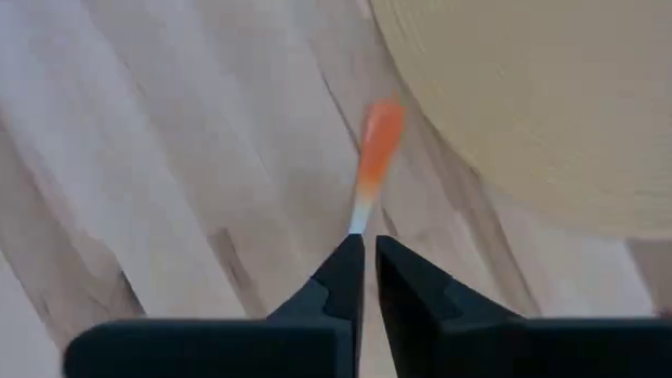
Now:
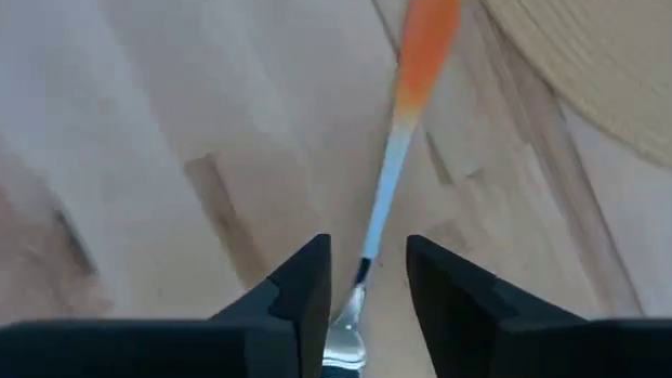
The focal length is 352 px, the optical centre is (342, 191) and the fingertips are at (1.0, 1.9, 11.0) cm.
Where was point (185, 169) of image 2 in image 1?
[208, 240]
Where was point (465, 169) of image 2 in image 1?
[412, 232]
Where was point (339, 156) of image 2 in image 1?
[318, 225]
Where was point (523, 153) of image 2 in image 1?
[454, 219]
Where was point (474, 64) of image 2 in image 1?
[415, 155]
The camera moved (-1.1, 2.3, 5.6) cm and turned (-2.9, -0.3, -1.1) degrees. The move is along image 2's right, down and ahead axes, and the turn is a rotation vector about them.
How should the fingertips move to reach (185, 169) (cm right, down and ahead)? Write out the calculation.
In image 1: (208, 240)
Lens distortion: small
With the camera's turn undone = (208, 240) rotated by (2.9, 0.3, 1.1) degrees = (210, 219)
Disparity in y = 219 - 169 = 50 px
Pixels from centre = 219 - 191 = 28 px
Depth = (focal length · move down - pixels from centre · move ahead) / disparity = (352 · 2.3 - 28 · 5.6) / 50 = (809.6 - 156.8) / 50 = 652.8 / 50 = 13.1 cm
Right of the camera = (x - centre x) · depth / focal length = (185 - 342) · 13.1 / 352 = -5.8 cm
Down from the camera = (y - centre y) · depth / focal length = (169 - 191) · 13.1 / 352 = -0.8 cm
Offset = (right, down, depth) - fingertips = (-5.8, -0.8, 13.1) - (1.0, 1.9, 11.0) = (-6.8, -2.7, 2.1) cm
Would closing now pinch that exact spot? no
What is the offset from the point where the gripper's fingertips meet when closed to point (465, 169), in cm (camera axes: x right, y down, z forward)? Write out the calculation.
In image 1: (412, 232)
Lens distortion: small
With the camera's turn undone = (412, 232) rotated by (2.9, 0.3, 1.1) degrees = (413, 215)
Disparity in x = 413 - 465 = -52 px
Pixels from centre = 413 - 342 = 71 px
Depth = (focal length · move right - pixels from centre · move ahead) / disparity = (352 · (-1.1) - 71 · 5.6) / (-52) = (-387.2 - 397.6) / (-52) = -784.8 / (-52) = 15.1 cm
Right of the camera = (x - centre x) · depth / focal length = (465 - 342) · 15.1 / 352 = 5.3 cm
Down from the camera = (y - centre y) · depth / focal length = (169 - 191) · 15.1 / 352 = -0.9 cm
Offset = (right, down, depth) - fingertips = (5.3, -0.9, 15.1) - (1.0, 1.9, 11.0) = (4.3, -2.8, 4.1) cm
Would closing now pinch that exact spot? no
